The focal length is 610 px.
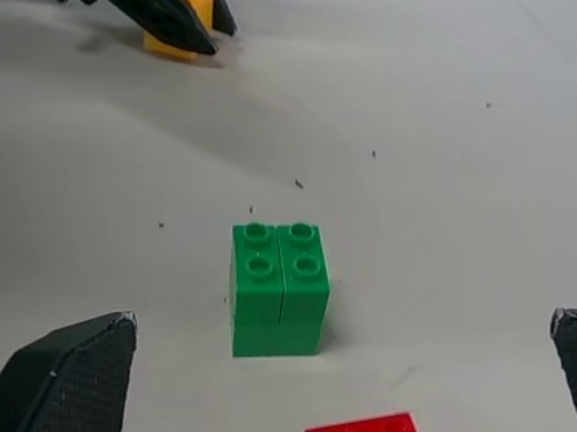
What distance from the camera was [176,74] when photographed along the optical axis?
33.2cm

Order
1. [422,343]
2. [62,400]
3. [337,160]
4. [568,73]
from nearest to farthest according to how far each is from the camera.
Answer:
[62,400] < [422,343] < [337,160] < [568,73]

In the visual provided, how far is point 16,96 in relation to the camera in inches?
11.85

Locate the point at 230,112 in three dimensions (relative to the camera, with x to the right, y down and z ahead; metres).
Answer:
(-0.029, -0.052, 0.312)

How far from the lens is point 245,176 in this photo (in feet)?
0.908

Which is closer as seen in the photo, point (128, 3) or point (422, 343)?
point (422, 343)

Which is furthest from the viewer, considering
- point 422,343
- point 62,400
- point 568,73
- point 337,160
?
point 568,73

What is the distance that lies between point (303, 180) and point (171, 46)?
12.2cm

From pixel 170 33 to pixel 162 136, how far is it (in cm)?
7.4

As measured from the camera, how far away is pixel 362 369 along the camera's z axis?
20.6cm

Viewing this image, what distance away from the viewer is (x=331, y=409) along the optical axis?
0.194m

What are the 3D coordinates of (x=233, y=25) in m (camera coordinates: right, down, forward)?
(-0.033, -0.113, 0.369)

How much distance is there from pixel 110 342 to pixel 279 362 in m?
0.124

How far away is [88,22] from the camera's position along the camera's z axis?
361mm

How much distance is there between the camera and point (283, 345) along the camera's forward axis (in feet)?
0.668

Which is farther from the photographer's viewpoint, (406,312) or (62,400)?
(406,312)

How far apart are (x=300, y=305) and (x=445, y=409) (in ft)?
0.195

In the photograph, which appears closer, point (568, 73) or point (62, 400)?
point (62, 400)

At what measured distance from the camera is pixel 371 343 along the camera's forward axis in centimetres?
21.4

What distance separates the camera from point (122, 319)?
95 mm

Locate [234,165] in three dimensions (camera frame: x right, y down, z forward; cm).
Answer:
(-2.5, -2.3, 28.2)

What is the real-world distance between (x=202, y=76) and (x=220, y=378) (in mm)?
189

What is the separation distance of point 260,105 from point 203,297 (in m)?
0.133
